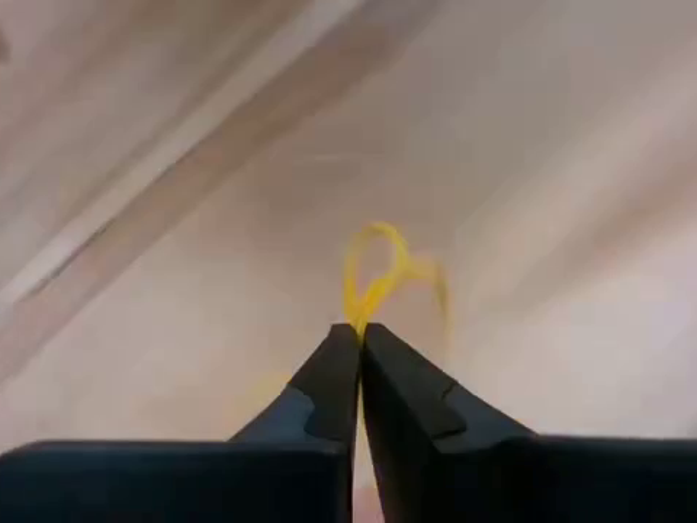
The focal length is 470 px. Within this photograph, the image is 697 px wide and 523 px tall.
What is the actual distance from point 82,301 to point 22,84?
60mm

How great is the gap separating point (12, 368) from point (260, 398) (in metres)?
0.08

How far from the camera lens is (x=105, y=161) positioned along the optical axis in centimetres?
12.4

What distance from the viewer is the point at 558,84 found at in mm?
150

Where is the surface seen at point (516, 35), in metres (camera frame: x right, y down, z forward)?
(0.049, -0.066, 0.142)

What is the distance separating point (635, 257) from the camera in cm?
17.9

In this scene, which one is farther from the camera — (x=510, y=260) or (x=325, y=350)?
(x=510, y=260)

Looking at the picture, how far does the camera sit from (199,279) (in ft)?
0.46

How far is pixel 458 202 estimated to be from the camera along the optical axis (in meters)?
0.15

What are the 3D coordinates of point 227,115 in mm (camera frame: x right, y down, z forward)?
(-34, -40, 128)

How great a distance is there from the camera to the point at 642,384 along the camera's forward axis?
20.2 cm

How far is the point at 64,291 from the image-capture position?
0.13 meters

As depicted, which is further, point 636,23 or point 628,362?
point 628,362

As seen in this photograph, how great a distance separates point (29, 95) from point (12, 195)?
0.03m

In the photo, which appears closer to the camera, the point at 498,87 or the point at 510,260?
the point at 498,87

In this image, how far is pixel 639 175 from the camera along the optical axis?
16.8cm

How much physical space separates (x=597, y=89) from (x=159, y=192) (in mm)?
139
